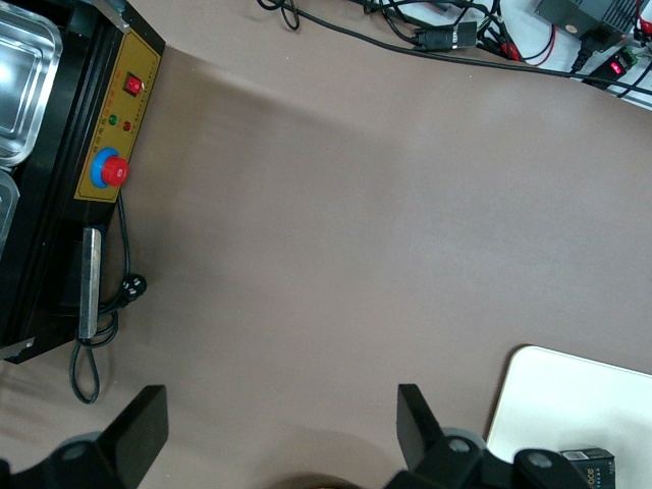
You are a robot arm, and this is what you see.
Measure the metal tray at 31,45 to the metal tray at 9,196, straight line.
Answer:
16 cm
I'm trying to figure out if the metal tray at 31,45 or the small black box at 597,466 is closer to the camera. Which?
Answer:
the metal tray
